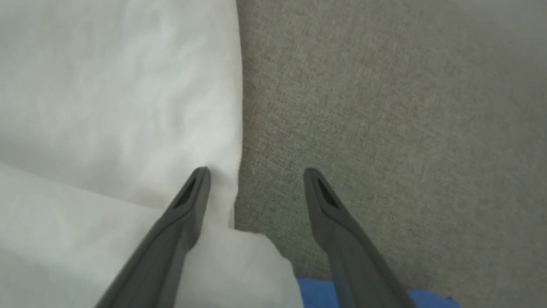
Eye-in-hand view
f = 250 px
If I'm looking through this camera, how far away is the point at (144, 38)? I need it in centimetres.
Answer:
The point at (144, 38) sits 10 centimeters from the camera.
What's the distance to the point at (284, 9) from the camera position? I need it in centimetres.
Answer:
The point at (284, 9) has a depth from the camera of 13 centimeters.
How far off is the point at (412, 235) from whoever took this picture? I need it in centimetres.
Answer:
Looking through the camera, the point at (412, 235) is about 15 centimeters away.
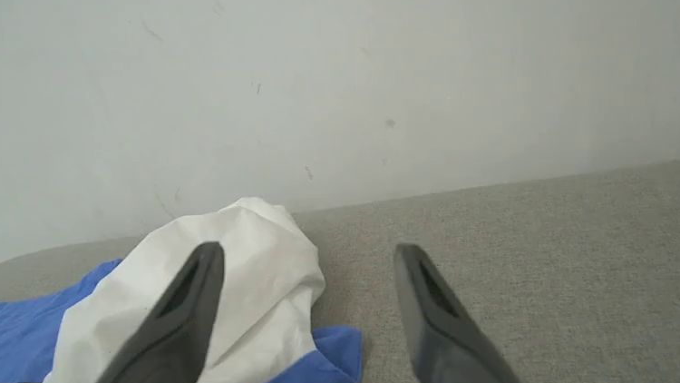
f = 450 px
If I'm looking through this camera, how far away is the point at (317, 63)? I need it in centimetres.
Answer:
The point at (317, 63) sits 54 centimeters from the camera.
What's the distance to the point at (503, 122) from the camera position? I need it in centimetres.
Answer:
The point at (503, 122) has a depth from the camera of 53 centimeters.
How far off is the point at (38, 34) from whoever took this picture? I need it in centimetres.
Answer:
Looking through the camera, the point at (38, 34) is about 60 centimeters away.
